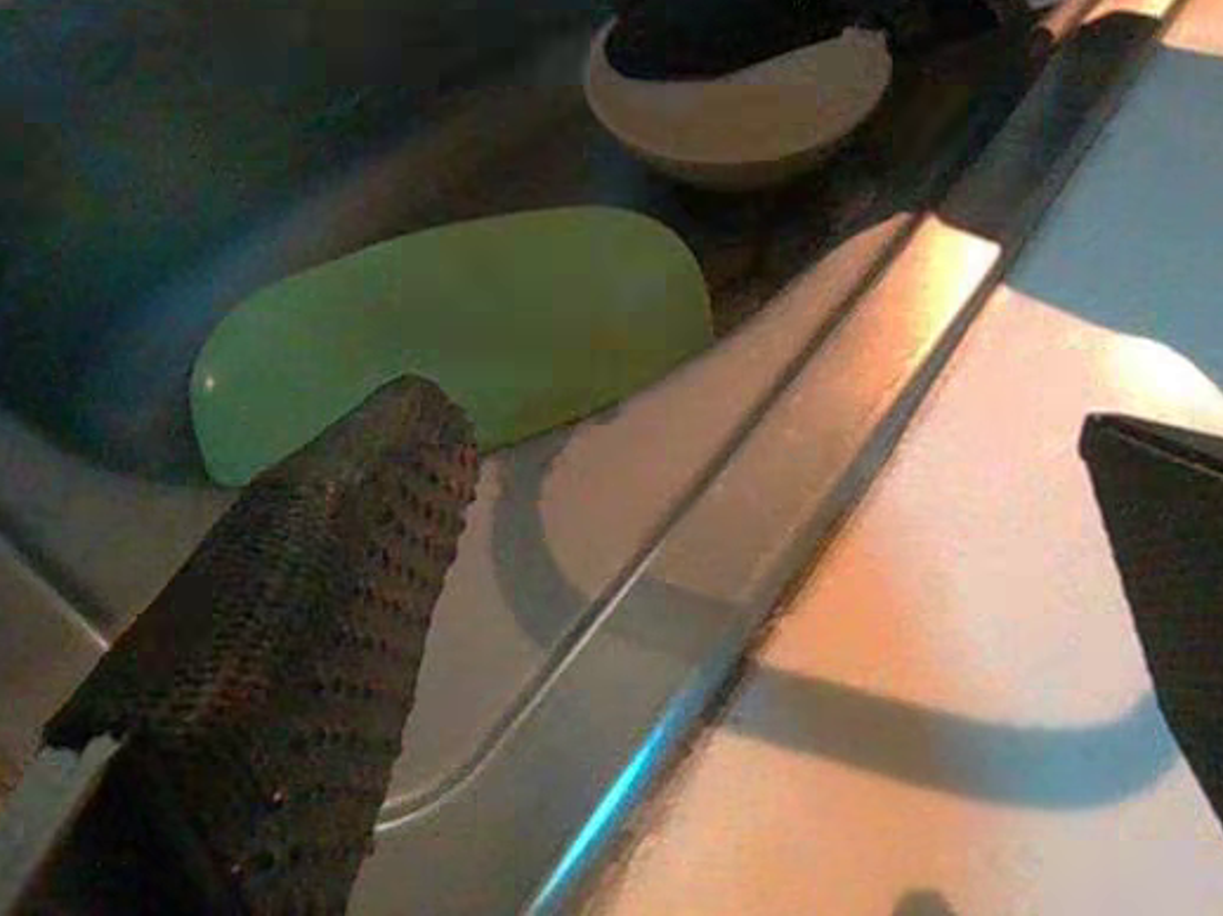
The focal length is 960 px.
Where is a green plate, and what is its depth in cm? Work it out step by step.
Location: (537, 315)
Edges: (191, 406), (702, 278)
Apparent size = √((702 − 191)² + (406 − 278)²) = 527 px
Actual size ≈ 23.1 cm
Distance from the camera = focal length × actual size ÷ apparent size = 960 × 23.1 ÷ 527 = 42.1 cm
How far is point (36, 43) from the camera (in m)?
0.376
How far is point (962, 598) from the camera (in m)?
0.149
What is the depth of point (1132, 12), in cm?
23.9
